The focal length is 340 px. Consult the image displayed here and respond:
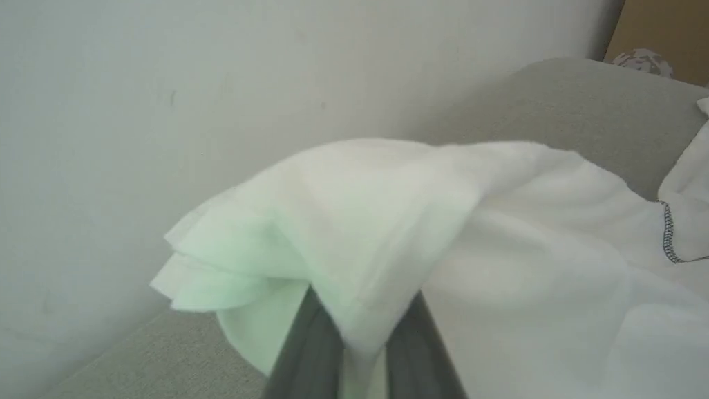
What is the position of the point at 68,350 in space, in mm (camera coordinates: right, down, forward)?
(-303, 160, 376)

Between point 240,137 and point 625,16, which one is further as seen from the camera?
point 625,16

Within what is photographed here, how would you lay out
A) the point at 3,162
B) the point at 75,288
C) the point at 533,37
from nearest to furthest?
the point at 3,162
the point at 75,288
the point at 533,37

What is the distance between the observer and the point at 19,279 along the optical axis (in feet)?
1.02

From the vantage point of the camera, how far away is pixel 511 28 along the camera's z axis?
552 millimetres

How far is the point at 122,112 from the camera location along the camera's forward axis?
289mm

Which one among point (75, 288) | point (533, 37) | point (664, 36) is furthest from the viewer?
point (664, 36)

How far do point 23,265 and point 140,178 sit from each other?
0.12 meters

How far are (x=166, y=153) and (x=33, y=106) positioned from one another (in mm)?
100

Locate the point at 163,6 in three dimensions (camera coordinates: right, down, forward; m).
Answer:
(-0.150, -0.152, 0.265)

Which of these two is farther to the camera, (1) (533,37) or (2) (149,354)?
(1) (533,37)

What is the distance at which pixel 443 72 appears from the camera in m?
0.51

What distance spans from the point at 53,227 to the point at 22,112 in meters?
0.11

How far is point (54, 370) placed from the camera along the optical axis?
1.237ft

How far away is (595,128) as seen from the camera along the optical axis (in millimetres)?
368

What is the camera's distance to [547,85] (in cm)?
45.9

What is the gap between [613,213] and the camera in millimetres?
264

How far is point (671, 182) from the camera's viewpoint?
11.51 inches

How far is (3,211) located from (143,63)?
16.1 cm

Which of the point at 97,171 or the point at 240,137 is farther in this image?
the point at 240,137

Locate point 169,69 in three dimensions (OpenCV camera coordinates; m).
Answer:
(-0.157, -0.111, 0.292)

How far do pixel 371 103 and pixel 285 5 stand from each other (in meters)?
0.17

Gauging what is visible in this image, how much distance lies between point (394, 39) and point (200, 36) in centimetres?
23.1
